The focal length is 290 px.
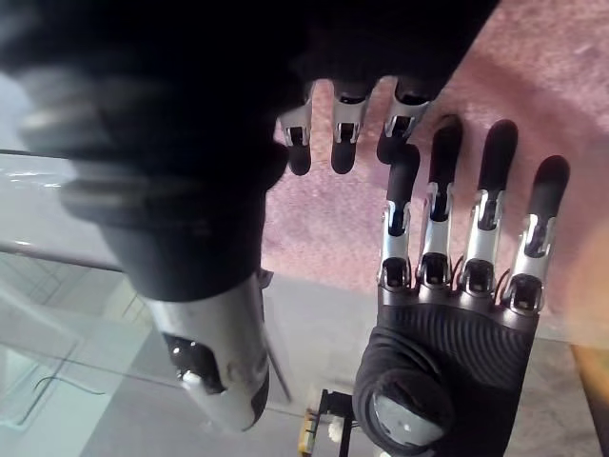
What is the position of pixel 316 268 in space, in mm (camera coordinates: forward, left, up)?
(317, -23, -32)

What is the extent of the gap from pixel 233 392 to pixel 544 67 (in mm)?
212

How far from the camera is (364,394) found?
176 mm

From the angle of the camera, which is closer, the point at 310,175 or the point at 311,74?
the point at 311,74

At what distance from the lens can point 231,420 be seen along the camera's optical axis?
7.5cm

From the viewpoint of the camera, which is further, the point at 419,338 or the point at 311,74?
the point at 419,338

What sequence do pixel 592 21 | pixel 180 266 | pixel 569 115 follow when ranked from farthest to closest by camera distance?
1. pixel 569 115
2. pixel 592 21
3. pixel 180 266

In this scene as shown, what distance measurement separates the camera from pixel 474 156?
19.1cm

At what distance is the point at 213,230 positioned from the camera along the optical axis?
0.052 metres

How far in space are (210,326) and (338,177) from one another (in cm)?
18.3

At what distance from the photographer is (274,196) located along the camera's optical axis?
0.255 m

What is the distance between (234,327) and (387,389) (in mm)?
134

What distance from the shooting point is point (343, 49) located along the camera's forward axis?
0.214 feet

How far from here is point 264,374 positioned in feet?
0.260

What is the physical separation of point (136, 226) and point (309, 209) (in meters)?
0.214

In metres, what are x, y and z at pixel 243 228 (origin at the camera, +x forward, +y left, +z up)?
(0.058, 0.011, 0.002)

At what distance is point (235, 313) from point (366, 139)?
169mm

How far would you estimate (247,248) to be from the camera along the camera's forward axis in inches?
2.45

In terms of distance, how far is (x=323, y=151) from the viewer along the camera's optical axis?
0.211m

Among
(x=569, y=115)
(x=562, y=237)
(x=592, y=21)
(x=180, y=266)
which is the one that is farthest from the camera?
(x=562, y=237)

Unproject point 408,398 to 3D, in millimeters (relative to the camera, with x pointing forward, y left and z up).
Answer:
(158, -62, -88)

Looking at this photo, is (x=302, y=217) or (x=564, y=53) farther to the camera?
(x=302, y=217)

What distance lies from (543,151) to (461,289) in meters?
0.104
